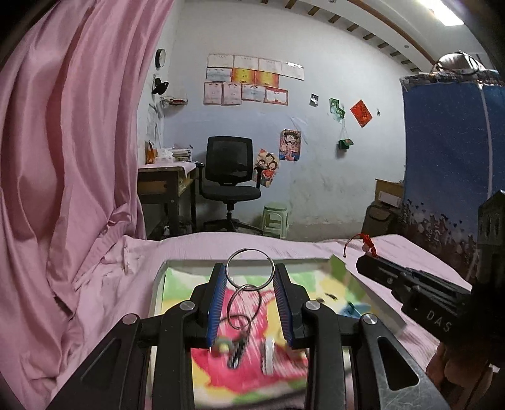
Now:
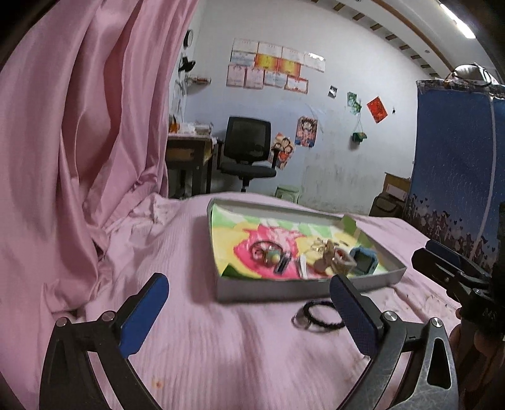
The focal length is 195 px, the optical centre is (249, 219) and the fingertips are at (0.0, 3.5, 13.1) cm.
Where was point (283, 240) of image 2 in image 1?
[250, 310]
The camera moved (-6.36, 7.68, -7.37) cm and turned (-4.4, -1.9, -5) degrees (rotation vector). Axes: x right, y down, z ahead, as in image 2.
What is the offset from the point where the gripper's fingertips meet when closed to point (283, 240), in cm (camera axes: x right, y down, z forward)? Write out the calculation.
Match in image 1: (250, 310)
Lens distortion: too large to triangulate
Estimated depth ≈ 35.6 cm
Right of the camera ≈ 6.4 cm
Down from the camera ≈ 3.8 cm
From the fingertips = (right, down, depth) - fingertips = (6.4, 3.8, 35.6) - (0.0, 3.5, 13.1) = (6.4, 0.3, 22.5) cm
Between the fingers? no
